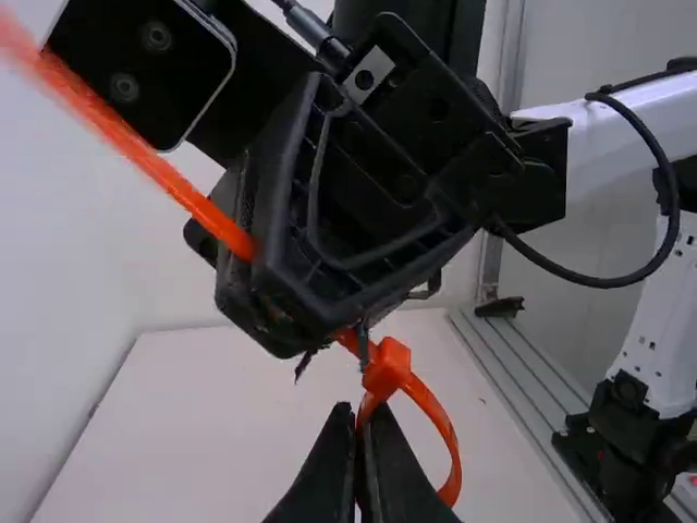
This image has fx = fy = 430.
Is it the case that point (582, 335) is closer to the camera than point (432, 449)? (Y/N)
N
Can you tell if point (13, 283) is more than 100 cm away from the camera? (Y/N)
N
Point (443, 77) — depth? Use centimetres.
12.7 cm from the camera.
Point (492, 371) — depth? Use centimetres.
Approximately 75.0 cm.
Where along the depth axis is point (84, 381), counting from the camera? Use centimetres.
Maybe 70.0 cm.
What's the spatial distance between point (432, 449) and point (244, 482)? Use centimetres.
My estimate is 26.5 cm.
How far does point (582, 335) sit from point (492, 371)? Use centimetres.
Straight line: 47.3 cm.
